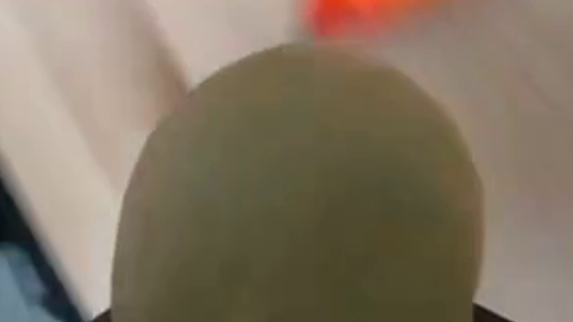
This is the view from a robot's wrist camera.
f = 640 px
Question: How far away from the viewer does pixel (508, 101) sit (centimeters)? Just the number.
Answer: 12.6

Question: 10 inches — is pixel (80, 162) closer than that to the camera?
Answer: yes

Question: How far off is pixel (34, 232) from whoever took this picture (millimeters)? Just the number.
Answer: 217

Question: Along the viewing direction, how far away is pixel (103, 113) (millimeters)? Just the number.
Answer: 183

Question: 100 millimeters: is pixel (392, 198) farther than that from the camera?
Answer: no

